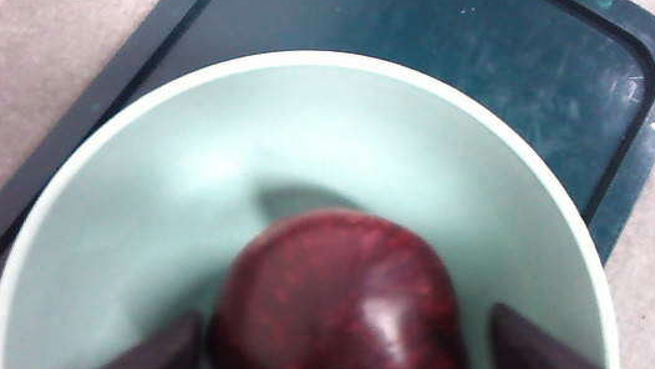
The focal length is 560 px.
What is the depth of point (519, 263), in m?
0.13
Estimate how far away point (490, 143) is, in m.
0.13
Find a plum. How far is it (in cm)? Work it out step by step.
Position in the image: (336, 347)
Edges: (207, 347), (463, 347)
Size in pixels = 463 - 207 = 256 px
Physical size ~ 5.2 cm
Distance from the camera = focal length * physical size / size in pixels = 560 * 5.2 / 256 = 11.4 cm
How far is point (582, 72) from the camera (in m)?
0.19
